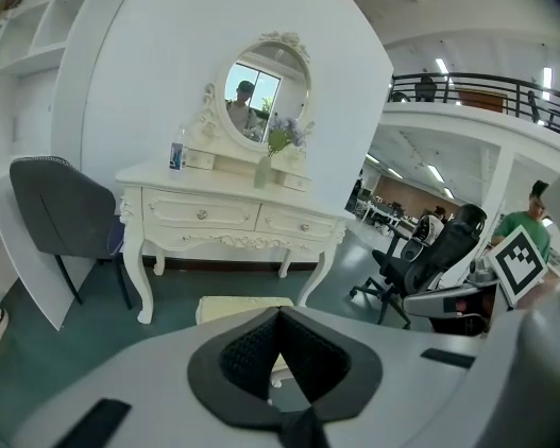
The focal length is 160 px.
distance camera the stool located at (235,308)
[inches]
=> About 19.2in
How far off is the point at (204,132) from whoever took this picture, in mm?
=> About 686mm
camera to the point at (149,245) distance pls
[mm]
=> About 835mm
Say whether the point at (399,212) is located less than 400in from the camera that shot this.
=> Yes
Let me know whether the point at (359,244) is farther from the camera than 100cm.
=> Yes
